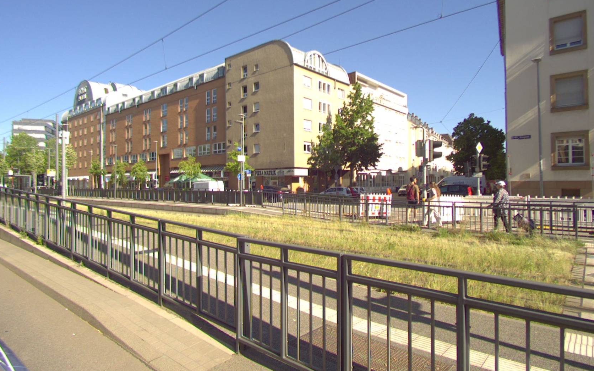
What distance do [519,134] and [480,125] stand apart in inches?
1382

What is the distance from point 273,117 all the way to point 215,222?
32.2 m

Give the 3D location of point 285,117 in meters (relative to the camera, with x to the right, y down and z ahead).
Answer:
(-1.40, -8.23, 43.53)

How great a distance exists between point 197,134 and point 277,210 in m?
42.9

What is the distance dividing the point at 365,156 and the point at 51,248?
126ft

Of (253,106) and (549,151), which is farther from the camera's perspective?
(253,106)

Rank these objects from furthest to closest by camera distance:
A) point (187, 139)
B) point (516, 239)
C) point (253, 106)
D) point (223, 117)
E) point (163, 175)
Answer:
point (163, 175) > point (187, 139) > point (223, 117) > point (253, 106) > point (516, 239)

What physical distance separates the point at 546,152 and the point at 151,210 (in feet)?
75.7

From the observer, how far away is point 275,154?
44.7 m

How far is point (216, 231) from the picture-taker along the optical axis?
1183cm

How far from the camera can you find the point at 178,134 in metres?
60.2

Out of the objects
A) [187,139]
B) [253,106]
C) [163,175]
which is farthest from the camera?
[163,175]

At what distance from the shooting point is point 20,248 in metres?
7.21

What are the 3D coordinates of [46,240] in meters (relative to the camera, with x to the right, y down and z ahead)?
(-4.79, 1.02, 6.59)

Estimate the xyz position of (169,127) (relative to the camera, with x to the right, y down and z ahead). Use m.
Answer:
(-22.69, -9.96, 61.86)

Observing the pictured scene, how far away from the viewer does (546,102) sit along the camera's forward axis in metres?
20.4

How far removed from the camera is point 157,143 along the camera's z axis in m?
64.5

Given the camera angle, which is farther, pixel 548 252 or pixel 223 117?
pixel 223 117

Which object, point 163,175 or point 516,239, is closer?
point 516,239

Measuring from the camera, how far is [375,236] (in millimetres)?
9622

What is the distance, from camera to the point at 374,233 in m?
10.9

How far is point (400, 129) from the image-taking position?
6947cm

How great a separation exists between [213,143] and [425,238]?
156 ft
